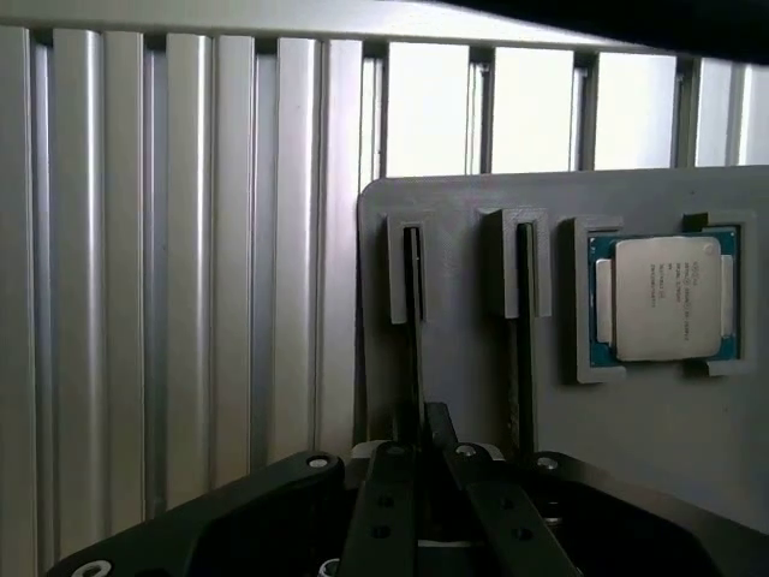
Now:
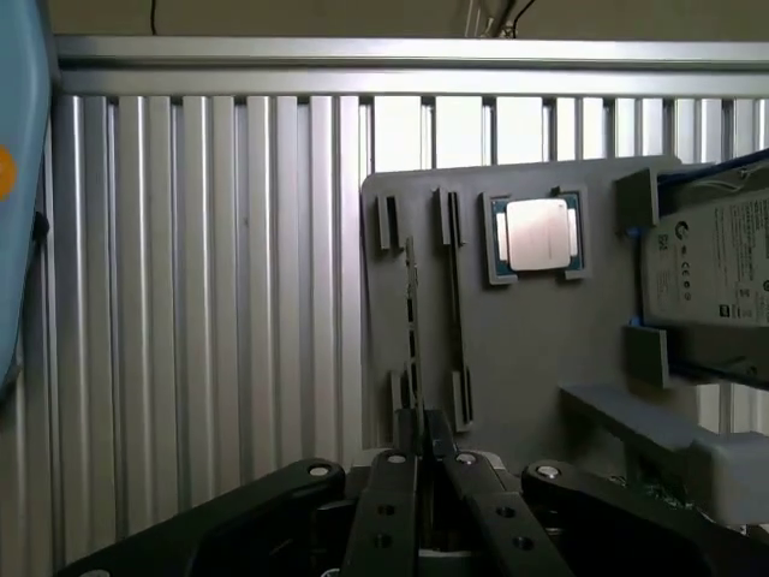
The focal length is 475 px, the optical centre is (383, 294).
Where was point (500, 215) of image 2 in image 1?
[602, 263]
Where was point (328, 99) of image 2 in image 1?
[310, 43]
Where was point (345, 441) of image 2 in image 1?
out of view
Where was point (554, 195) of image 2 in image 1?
[698, 228]
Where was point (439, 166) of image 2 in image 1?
[495, 167]
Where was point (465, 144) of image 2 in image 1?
[541, 130]
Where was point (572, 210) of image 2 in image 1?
[728, 258]
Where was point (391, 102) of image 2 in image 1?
[417, 53]
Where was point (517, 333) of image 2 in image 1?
[611, 457]
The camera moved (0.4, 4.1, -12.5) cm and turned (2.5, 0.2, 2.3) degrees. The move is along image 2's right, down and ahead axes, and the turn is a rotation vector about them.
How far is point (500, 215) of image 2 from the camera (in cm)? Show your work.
In image 1: (602, 263)
Lens distortion: small
Corrected for the turn = (602, 263) rotated by (-2.5, -0.2, -2.3) degrees = (598, 275)
Disparity in x = 598 - 500 = 98 px
Pixels from centre = 598 - 383 = 215 px
Depth = (focal length · move right - pixels from centre · move ahead) / disparity = (475 · 0.4 - 215 · (-12.5)) / 98 = (190 - (-2687.5)) / 98 = 2877.5 / 98 = 29.4 cm
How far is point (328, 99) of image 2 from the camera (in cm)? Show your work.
In image 1: (310, 43)
Lens distortion: small
Corrected for the turn = (310, 43) rotated by (-2.5, -0.2, -2.3) degrees = (300, 72)
Disparity in x = 300 - 328 = -28 px
Pixels from centre = 300 - 383 = -83 px
Depth = (focal length · move right - pixels from centre · move ahead) / disparity = (475 · 0.4 - (-83) · (-12.5)) / (-28) = (190 - 1037.5) / (-28) = -847.5 / (-28) = 30.3 cm
